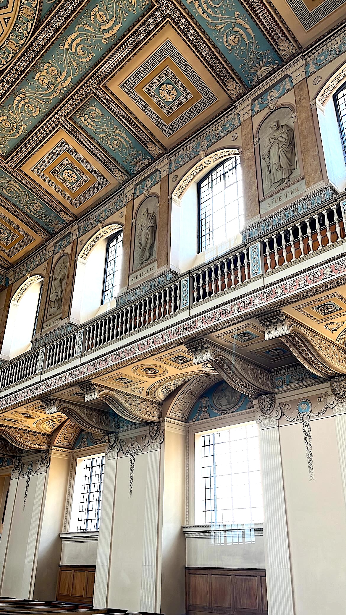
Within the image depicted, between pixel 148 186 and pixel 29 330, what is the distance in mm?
7607

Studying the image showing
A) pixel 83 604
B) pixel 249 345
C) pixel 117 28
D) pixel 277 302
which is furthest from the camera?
pixel 83 604

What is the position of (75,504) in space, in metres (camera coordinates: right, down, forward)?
(-3.25, 6.56, 16.69)

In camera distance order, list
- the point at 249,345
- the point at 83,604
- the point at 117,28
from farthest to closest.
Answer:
the point at 83,604, the point at 117,28, the point at 249,345

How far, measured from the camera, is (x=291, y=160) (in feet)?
35.0

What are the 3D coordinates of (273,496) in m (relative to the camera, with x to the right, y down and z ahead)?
(2.06, 3.89, 10.31)

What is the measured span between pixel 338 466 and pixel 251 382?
2383mm

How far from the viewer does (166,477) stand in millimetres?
12656

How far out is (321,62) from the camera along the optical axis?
36.2ft

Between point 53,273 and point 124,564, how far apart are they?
9232mm

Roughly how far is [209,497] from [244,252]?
638 cm

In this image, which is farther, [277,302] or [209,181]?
[209,181]

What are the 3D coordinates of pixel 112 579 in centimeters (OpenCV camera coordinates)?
(-157, 702, 1292)

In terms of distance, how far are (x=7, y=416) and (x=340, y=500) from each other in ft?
35.7

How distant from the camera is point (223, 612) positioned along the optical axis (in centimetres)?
1095

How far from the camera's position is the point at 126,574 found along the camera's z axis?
1262 cm

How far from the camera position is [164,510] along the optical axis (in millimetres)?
12258

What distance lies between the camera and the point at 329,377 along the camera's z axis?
10180 mm

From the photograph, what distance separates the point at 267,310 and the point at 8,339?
12.2 m

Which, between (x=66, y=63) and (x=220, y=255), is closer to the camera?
(x=220, y=255)

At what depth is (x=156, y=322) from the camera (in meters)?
11.0

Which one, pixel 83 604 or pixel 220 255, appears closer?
pixel 220 255

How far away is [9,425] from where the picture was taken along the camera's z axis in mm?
16844
